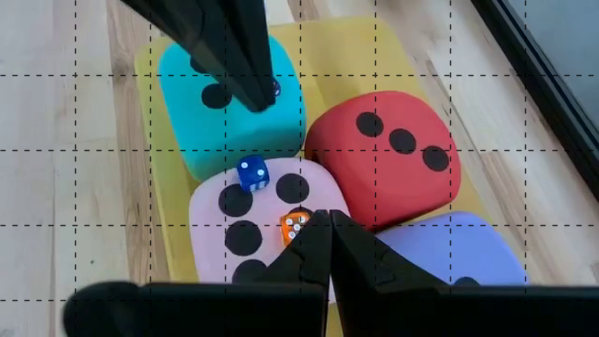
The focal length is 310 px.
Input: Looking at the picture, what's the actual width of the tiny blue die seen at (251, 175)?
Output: 1.5 centimeters
